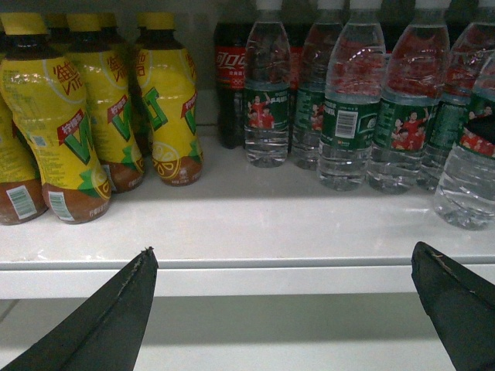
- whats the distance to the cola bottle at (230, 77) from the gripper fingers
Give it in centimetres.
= 40.8
